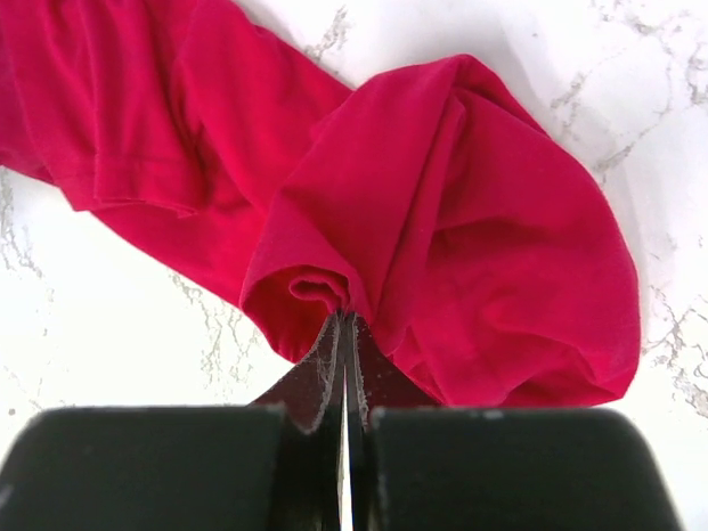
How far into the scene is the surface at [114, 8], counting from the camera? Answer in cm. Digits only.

23

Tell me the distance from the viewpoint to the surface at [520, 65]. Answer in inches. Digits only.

7

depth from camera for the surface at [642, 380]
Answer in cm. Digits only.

21

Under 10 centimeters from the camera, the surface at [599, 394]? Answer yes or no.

no

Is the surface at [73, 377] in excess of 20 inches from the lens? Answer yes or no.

no

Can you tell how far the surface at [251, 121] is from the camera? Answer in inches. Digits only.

8

